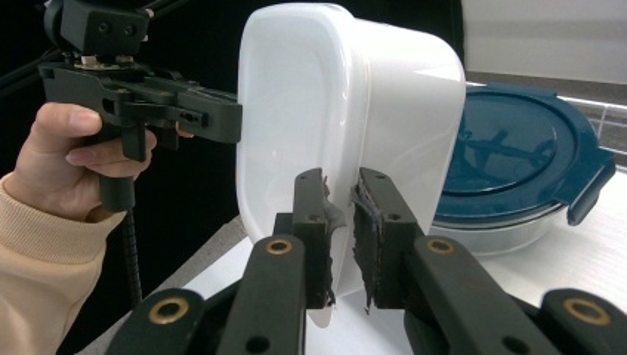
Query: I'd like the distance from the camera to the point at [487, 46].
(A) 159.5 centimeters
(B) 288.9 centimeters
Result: A
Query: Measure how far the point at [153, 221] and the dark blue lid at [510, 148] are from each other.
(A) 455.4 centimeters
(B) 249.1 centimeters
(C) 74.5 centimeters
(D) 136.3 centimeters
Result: D
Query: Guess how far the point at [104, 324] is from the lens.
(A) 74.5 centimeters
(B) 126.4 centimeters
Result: B
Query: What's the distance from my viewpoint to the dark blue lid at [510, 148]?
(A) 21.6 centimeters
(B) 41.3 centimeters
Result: A
